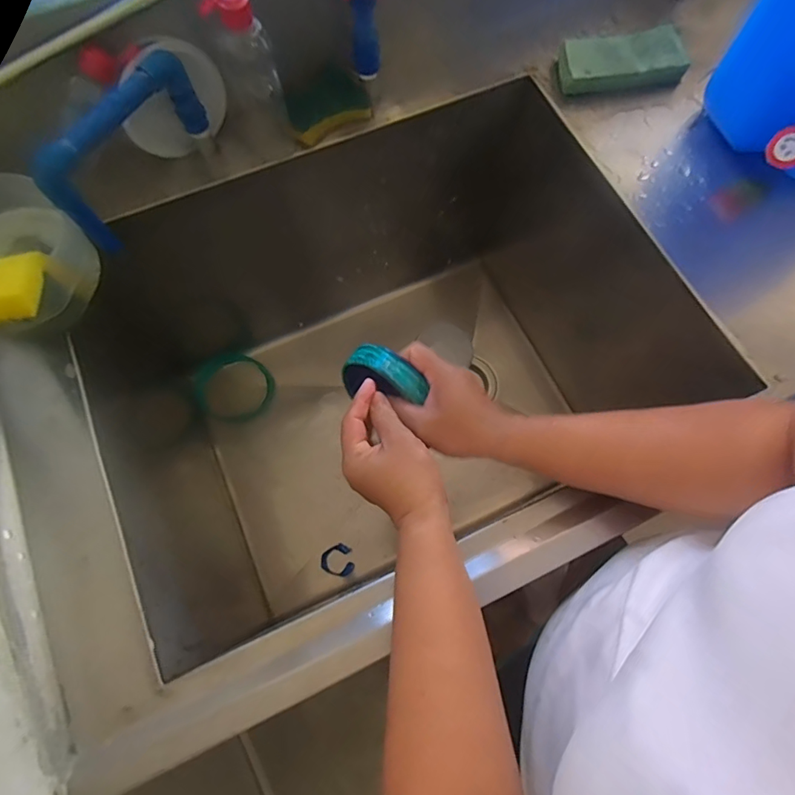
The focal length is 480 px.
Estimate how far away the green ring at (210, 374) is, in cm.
87.0
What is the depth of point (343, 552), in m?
0.76
